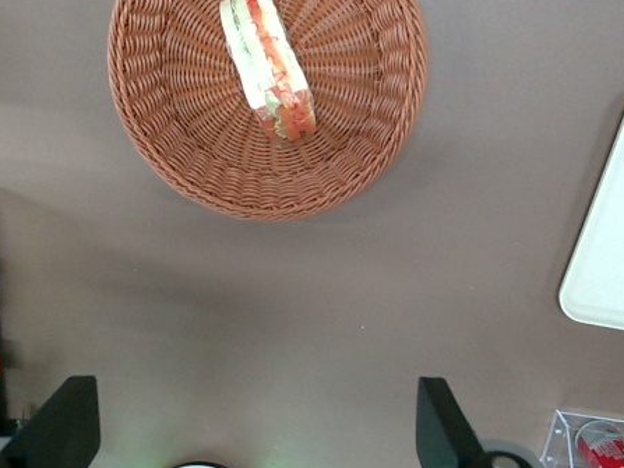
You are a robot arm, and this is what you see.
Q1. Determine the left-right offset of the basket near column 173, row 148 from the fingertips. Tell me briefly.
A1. 11.6 centimeters to the left, roughly.

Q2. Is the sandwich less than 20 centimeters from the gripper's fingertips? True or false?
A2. False

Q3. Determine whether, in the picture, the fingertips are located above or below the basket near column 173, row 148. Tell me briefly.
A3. In the picture, the fingertips are below the basket near column 173, row 148.

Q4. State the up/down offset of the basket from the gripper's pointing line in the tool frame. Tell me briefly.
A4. Roughly 5.0 centimeters up.

